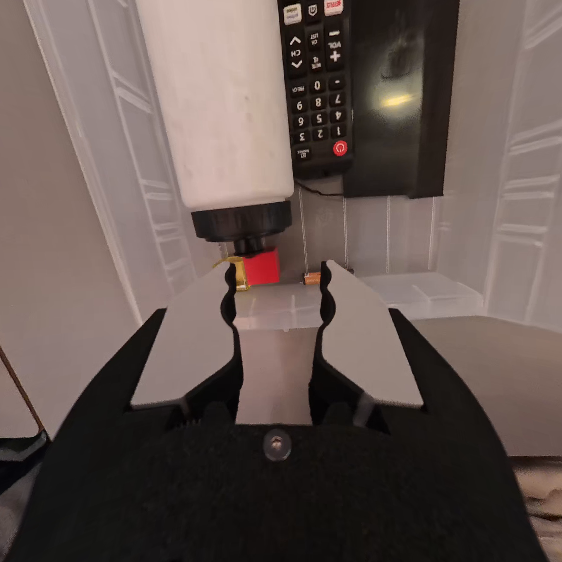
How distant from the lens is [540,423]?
24.3 centimetres

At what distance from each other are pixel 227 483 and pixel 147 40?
0.175m

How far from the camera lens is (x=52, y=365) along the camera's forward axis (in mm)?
264

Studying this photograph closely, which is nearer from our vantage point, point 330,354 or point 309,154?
point 330,354

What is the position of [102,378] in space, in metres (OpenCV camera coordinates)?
(-0.050, 0.027, 0.066)

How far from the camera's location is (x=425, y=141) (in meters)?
0.171

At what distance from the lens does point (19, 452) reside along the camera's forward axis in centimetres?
61.8

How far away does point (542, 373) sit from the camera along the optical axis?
22.6 cm

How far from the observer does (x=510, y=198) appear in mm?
132

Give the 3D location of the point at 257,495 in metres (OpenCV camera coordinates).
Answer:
(-0.004, 0.038, 0.042)

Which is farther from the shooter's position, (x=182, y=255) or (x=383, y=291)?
(x=383, y=291)

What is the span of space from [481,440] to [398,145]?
185mm

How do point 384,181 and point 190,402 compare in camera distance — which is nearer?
point 190,402

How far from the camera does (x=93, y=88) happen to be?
100 mm

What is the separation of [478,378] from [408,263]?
0.143 m

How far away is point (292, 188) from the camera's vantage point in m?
0.138

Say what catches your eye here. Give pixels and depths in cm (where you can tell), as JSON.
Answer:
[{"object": "white bottle", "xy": [225, 106], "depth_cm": 11.1}, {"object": "black remote control", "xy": [318, 91], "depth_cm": 14.9}, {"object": "clear plastic bin", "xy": [426, 291]}, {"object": "small orange battery", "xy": [311, 278], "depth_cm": 19.9}, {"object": "red block", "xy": [263, 269], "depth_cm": 18.2}]

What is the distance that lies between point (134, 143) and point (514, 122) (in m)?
0.199
